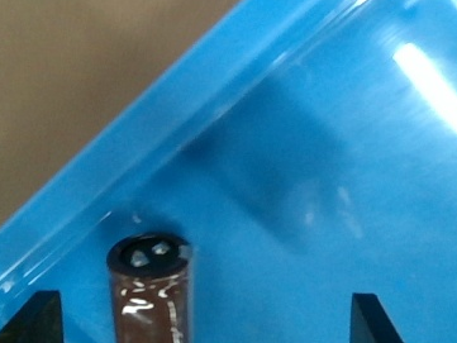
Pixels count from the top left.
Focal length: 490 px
Q1. Relative to my fingertips, how far to the side is the electrolytic capacitor (m)?
A1. left 0.017

